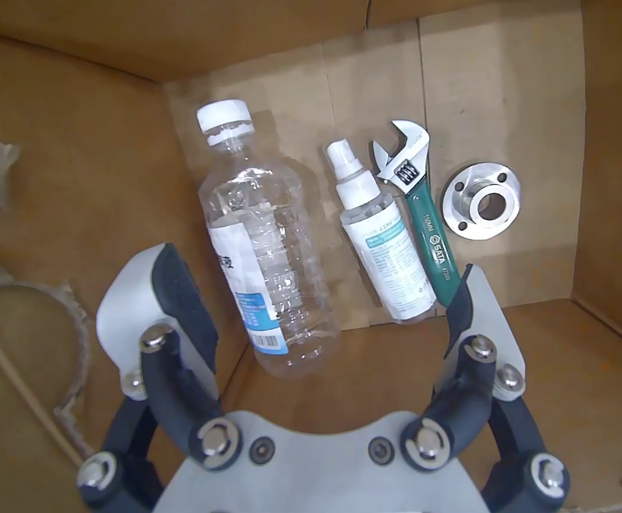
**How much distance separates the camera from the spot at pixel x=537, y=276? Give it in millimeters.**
approximately 218 mm

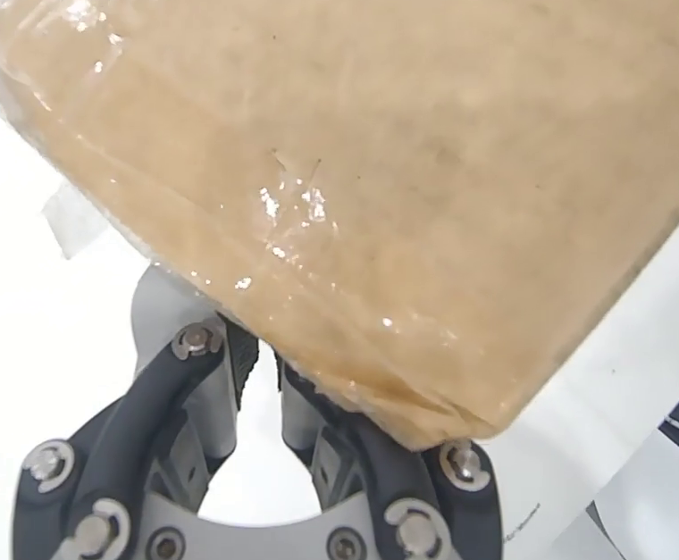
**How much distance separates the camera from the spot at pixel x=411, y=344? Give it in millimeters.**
approximately 72 mm

